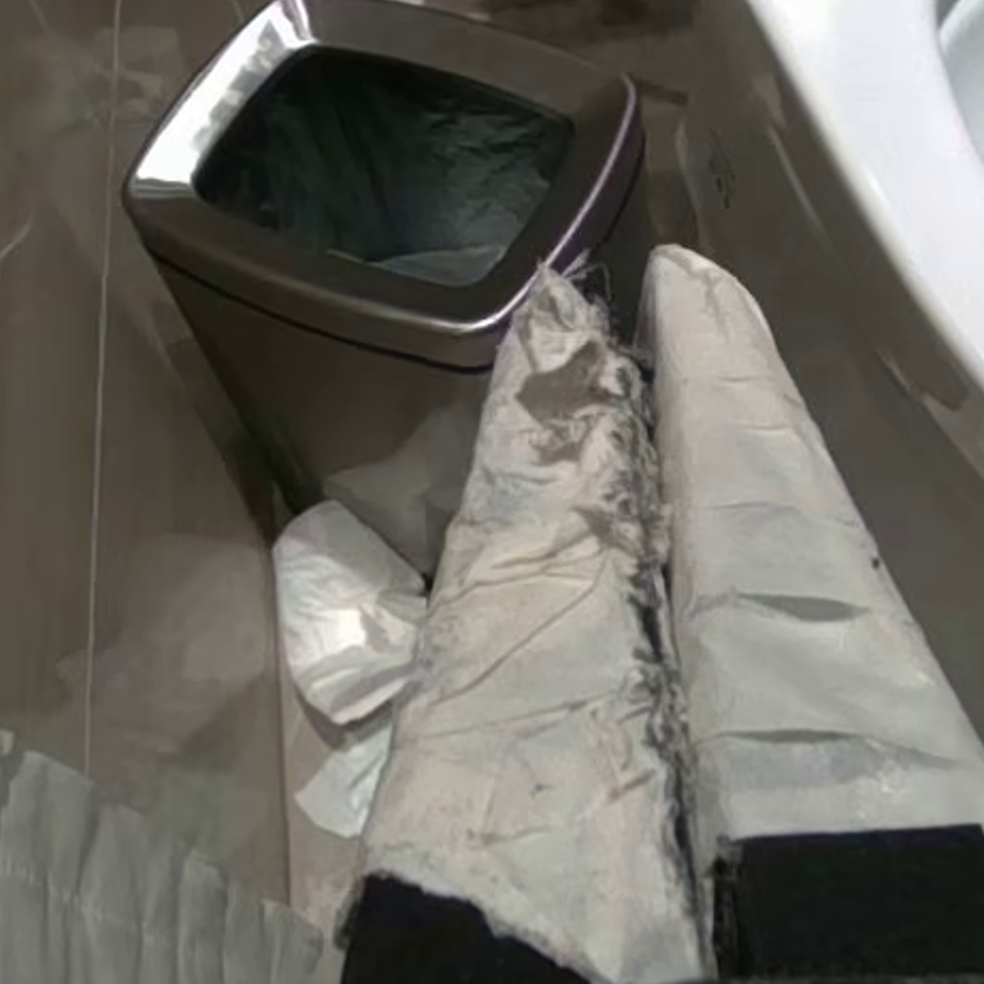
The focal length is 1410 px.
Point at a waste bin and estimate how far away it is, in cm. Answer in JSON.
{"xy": [384, 162], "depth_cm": 75.3}
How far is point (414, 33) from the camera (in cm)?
70.9
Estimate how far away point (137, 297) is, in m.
0.68
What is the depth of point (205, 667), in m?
0.64
